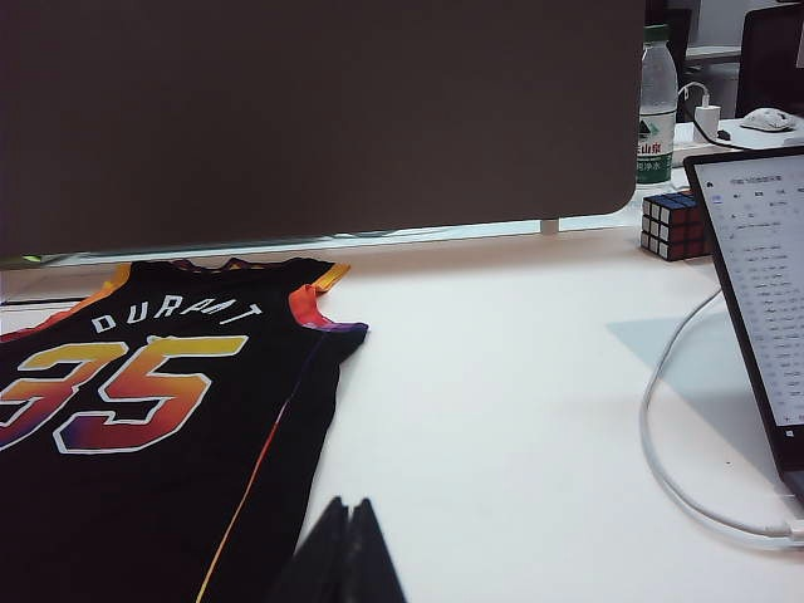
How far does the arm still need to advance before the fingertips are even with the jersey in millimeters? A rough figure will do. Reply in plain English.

Roughly 273 mm.

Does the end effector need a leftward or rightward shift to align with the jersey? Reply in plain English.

Left!

